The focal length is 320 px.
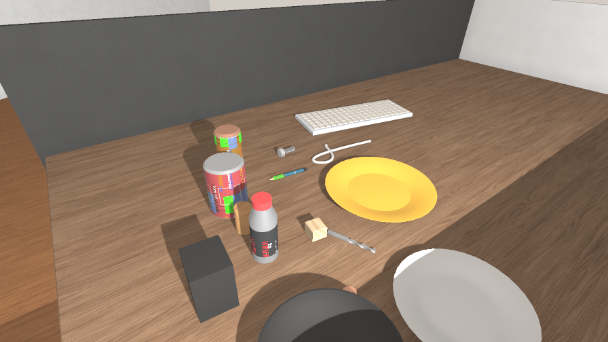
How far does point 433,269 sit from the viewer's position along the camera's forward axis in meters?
0.507

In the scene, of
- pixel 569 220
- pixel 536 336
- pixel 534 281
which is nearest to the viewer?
pixel 536 336

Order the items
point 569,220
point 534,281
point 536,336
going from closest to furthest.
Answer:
point 536,336 < point 534,281 < point 569,220

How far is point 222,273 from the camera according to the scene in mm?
407

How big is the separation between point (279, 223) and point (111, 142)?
0.563m

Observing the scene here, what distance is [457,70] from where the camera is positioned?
4.888ft

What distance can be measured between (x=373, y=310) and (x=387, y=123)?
0.676m

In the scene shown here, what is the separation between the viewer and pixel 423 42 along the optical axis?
1.443 m

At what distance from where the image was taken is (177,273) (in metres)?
0.502

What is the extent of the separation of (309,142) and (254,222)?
43.5 cm

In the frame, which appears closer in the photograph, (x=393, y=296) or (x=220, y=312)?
(x=220, y=312)

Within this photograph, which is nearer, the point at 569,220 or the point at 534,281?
the point at 534,281

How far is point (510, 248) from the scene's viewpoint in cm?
55.8

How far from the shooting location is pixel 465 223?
61.0 cm

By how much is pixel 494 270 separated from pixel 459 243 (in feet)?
0.258

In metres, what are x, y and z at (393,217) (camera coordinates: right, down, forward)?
(0.169, 0.088, 0.599)

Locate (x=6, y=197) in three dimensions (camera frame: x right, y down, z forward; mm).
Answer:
(-1517, 133, 1611)

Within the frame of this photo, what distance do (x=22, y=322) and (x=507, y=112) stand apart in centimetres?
179.0

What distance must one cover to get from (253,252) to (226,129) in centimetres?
25.4

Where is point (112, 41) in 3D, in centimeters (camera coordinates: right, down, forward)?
(-45.6, -31.0, 75.5)

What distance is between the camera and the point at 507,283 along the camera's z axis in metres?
0.477

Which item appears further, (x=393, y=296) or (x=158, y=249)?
(x=158, y=249)

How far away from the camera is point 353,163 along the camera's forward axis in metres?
0.754
